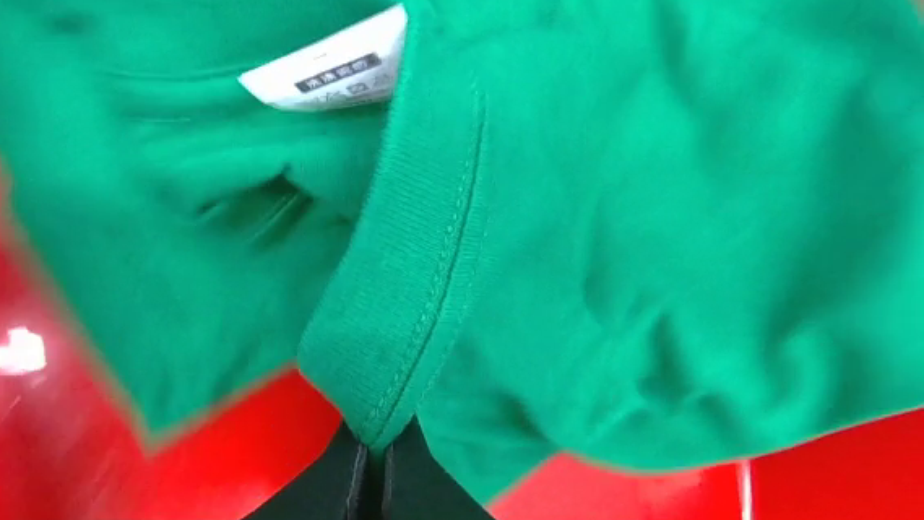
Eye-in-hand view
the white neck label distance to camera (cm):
16.9
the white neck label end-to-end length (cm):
4.0
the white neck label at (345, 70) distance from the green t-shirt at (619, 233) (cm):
10.4
